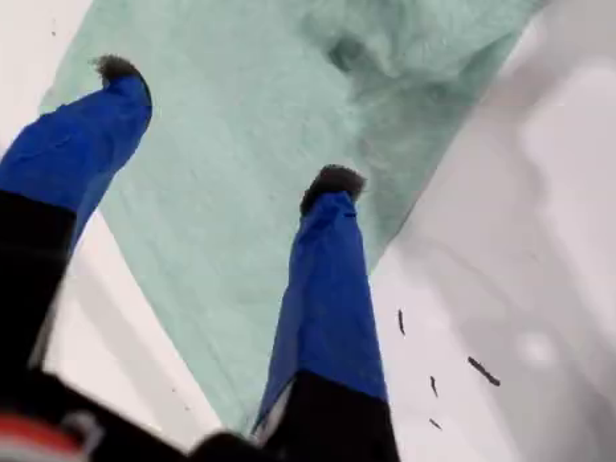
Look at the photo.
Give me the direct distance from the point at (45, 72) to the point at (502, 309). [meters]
0.34m
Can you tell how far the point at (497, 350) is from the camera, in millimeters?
281mm
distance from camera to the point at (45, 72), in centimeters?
45cm
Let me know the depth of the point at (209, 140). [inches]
14in
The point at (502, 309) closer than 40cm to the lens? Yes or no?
yes
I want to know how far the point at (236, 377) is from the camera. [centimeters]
38cm
